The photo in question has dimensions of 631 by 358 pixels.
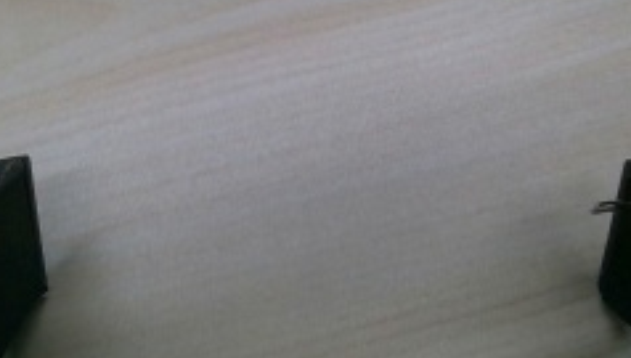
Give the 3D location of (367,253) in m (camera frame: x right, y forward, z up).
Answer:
(0.009, 0.107, -0.013)

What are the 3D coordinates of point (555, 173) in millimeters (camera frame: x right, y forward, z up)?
(46, 116, 1)

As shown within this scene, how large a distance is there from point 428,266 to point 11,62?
3.72 inches

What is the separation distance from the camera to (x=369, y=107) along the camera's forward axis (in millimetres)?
118

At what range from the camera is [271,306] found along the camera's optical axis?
0.103m

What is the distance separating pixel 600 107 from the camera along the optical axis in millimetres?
122

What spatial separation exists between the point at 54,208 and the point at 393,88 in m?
0.071

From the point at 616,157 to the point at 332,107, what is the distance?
0.186 ft

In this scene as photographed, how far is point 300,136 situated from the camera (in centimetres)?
11.5

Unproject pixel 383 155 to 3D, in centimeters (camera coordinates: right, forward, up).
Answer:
(1.3, 11.5, 0.5)

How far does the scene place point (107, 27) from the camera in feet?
0.398

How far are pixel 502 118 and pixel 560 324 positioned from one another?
0.041m

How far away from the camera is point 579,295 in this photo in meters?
0.108

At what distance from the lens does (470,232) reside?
11.0cm

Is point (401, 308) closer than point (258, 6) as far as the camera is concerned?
Yes

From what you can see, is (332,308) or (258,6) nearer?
(332,308)

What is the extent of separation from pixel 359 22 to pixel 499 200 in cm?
4.8

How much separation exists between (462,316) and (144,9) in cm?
9.1

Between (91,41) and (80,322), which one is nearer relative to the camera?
(80,322)

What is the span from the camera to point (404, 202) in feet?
0.366

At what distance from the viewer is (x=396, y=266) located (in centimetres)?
10.7
